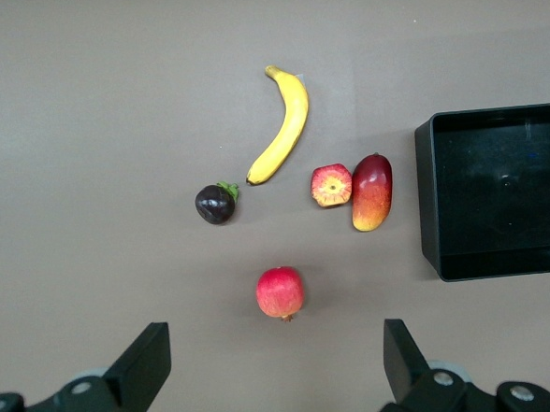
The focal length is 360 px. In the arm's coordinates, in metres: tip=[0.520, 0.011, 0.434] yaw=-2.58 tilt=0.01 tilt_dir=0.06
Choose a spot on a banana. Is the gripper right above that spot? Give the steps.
Banana: at (294, 93)
Going straight down, the gripper lands at: (298, 206)
Error right in the image ≈ -0.003 m
Error up in the image ≈ 0.181 m
Image right, in the arm's axes = (cos(yaw), sin(yaw)) = (cos(-2.58), sin(-2.58)) = (-0.846, -0.533)
Image up, in the arm's axes = (-sin(yaw), cos(yaw)) = (0.533, -0.846)
Move = error right × image right + error up × image up = -0.003 × (-0.846, -0.533) + 0.181 × (0.533, -0.846) = (0.099, -0.152) m
New position = tip + move = (0.520, 0.011) + (0.099, -0.152) = (0.619, -0.141) m
Distance to move = √(0.099² + (-0.152)²) = 0.181 m
Lined up (within 0.02 m)? 0.181 ≥ 0.02, so no
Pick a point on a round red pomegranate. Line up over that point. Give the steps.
Round red pomegranate: at (279, 290)
Going straight down, the gripper lands at: (298, 206)
Error right in the image ≈ -0.030 m
Error up in the image ≈ -0.121 m
Image right, in the arm's axes = (cos(yaw), sin(yaw)) = (cos(-2.58), sin(-2.58)) = (-0.846, -0.533)
Image up, in the arm's axes = (-sin(yaw), cos(yaw)) = (0.533, -0.846)
Move = error right × image right + error up × image up = -0.030 × (-0.846, -0.533) + (-0.121) × (0.533, -0.846) = (-0.039, 0.118) m
New position = tip + move = (0.520, 0.011) + (-0.039, 0.118) = (0.481, 0.129) m
Distance to move = √((-0.039)² + 0.118²) = 0.124 m
Lined up before moving (within 0.02 m)? 0.124 ≥ 0.02, so no
